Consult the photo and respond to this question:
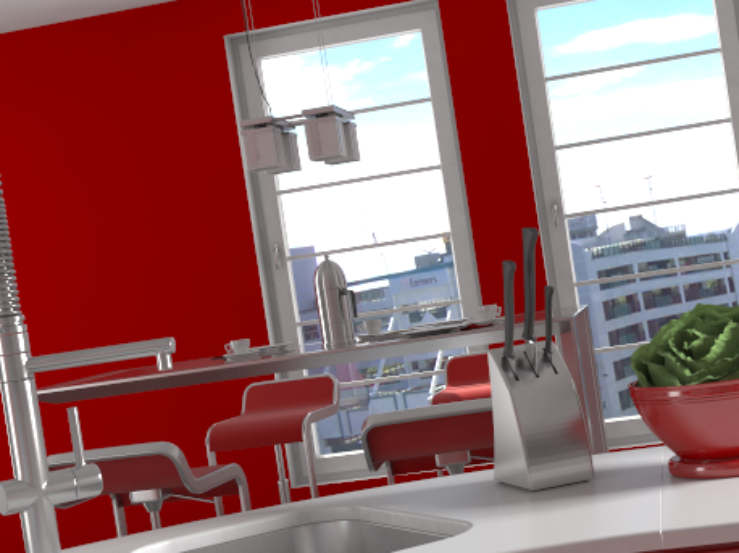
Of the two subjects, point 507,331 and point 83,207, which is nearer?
point 507,331

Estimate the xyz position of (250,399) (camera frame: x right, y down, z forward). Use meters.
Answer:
(-0.47, 0.48, 5.64)

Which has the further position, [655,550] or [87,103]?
[87,103]

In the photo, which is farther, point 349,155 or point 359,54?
point 359,54

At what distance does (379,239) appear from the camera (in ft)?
21.6

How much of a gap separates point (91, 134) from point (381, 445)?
3642mm

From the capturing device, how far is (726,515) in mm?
1447

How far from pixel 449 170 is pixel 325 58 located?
2.56ft

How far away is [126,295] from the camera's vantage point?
6.72 meters

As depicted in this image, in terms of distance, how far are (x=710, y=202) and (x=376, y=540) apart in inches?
186

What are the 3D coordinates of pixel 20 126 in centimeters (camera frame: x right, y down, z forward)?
(-164, -71, 681)

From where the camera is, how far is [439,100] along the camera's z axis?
6506 millimetres

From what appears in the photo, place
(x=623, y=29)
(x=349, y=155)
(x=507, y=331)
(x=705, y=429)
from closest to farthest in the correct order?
1. (x=705, y=429)
2. (x=507, y=331)
3. (x=349, y=155)
4. (x=623, y=29)

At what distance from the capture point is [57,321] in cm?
679

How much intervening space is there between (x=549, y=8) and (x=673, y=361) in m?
4.88

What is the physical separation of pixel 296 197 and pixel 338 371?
0.83 meters

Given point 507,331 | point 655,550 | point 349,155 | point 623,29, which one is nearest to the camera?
point 655,550

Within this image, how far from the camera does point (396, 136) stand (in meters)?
6.57

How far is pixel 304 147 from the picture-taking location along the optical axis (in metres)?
6.66

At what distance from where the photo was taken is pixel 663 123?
632cm

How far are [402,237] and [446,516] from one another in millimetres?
4904

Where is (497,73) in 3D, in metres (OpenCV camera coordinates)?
(0.57, -0.90, 6.34)

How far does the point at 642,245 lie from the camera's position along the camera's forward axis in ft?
20.8
